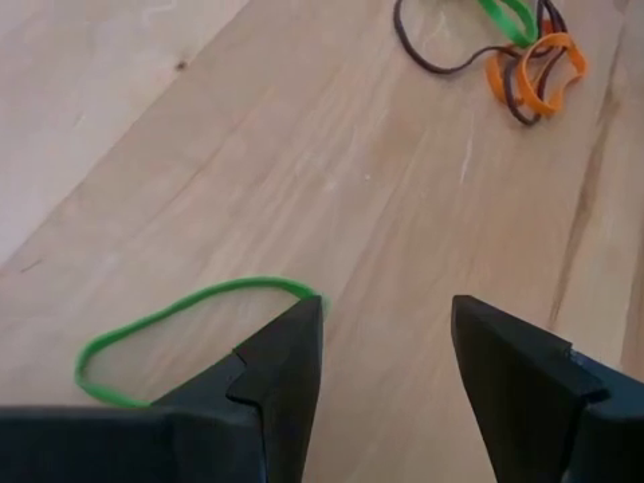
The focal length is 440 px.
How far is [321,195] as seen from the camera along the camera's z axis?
171mm

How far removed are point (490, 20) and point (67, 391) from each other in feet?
0.848

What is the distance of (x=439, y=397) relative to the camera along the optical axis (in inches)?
6.44

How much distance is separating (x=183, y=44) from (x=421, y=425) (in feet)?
0.555

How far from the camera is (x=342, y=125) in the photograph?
0.602ft

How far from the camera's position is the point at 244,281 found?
0.496 ft

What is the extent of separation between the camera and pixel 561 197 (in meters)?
0.219

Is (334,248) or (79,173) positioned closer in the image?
(79,173)

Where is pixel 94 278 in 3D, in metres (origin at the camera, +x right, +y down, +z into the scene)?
(-0.069, 0.011, 0.136)

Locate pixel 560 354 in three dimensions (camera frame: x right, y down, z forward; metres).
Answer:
(0.040, 0.019, 0.070)

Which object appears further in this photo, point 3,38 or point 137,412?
point 3,38

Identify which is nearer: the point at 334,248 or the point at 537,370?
the point at 537,370

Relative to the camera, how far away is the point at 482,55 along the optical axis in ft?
0.745

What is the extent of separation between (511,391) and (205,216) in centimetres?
11.3

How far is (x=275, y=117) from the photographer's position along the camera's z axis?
173 millimetres

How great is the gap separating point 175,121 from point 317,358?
0.107 meters

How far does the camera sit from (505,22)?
0.753 ft
